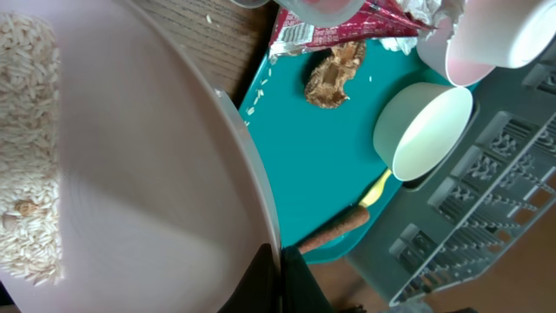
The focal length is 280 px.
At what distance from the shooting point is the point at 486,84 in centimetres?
37.1

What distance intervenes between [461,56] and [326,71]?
128 mm

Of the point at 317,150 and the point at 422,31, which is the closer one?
the point at 422,31

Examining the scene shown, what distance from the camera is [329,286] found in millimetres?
535

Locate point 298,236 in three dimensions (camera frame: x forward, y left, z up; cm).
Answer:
(38.2, -2.6, -10.8)

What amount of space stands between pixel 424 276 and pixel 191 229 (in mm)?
576

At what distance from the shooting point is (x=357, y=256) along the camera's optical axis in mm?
472

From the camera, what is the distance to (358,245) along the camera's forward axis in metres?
0.474

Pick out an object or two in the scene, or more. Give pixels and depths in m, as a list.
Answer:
- plate [156, 174]: 0.116 m

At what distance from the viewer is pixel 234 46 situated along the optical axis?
20.4 cm

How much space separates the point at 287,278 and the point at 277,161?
0.713ft

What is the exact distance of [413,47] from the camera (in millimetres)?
289

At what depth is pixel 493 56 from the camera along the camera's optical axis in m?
0.238

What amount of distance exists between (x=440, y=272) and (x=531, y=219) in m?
0.285

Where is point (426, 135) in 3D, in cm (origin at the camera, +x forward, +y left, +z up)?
(36.3, -19.0, 2.9)

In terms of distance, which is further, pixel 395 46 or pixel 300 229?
pixel 300 229

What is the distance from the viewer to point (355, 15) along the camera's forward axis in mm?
207

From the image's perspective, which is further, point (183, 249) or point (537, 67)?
point (537, 67)
